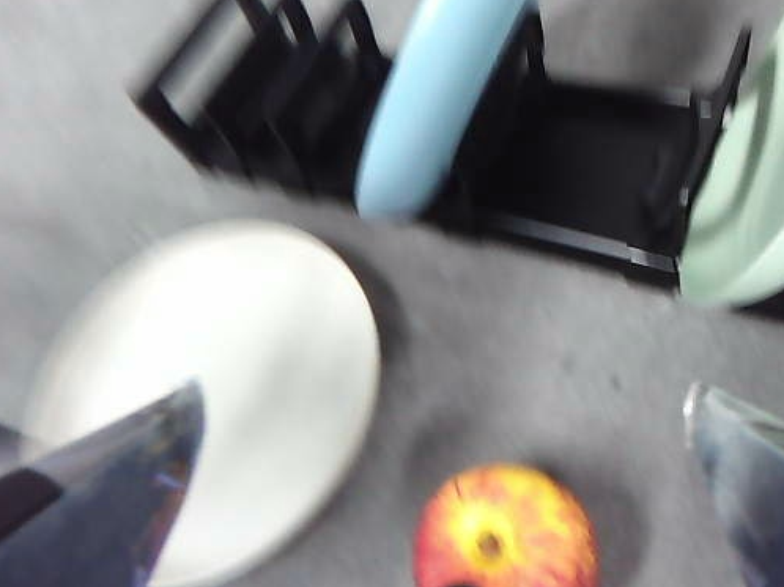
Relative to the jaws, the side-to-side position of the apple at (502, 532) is 20 mm right.
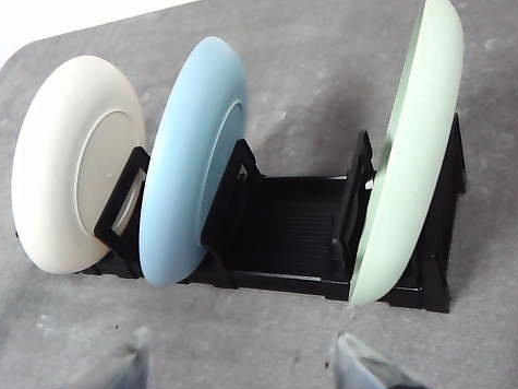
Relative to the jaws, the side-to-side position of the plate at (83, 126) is 128 mm left.
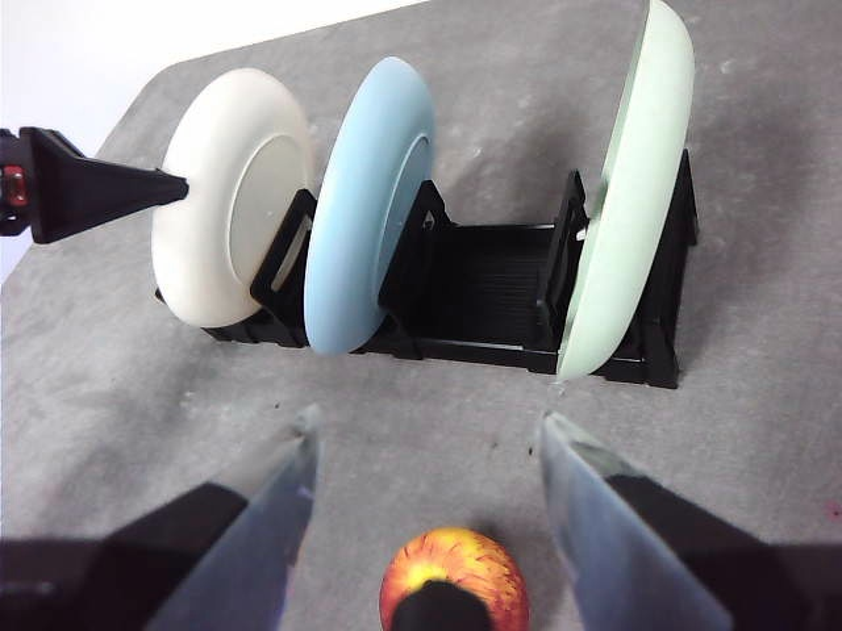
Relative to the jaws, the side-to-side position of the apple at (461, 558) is 15 mm right.
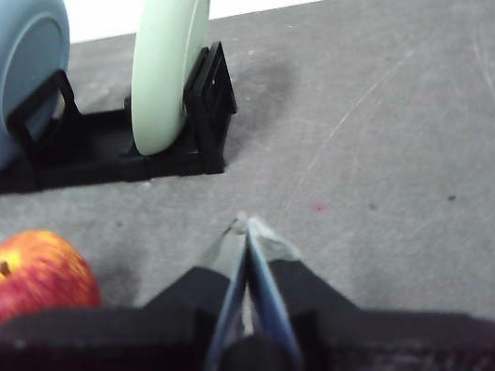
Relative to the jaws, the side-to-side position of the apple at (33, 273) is 112 mm left.
